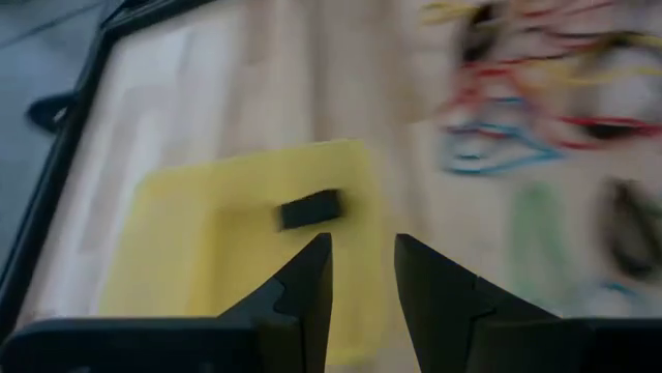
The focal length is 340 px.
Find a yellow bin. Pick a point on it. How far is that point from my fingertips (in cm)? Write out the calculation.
Where the fingertips would meet: pixel (364, 248), depth ≈ 11.0 cm
Yellow bin: pixel (203, 248), depth ≈ 29.1 cm
Forward = object depth - fingertip depth = 29.1 - 11.0 = 18.1 cm
Right of the fingertips ≈ -12.4 cm
Down from the fingertips ≈ 3.2 cm
Total distance = sqrt(forward^2 + right^2 + down^2) = sqrt(18.1^2 + (-12.4)^2 + 3.2^2) = 22.2 cm
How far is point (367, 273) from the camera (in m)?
0.23
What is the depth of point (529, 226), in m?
0.21
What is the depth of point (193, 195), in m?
0.28
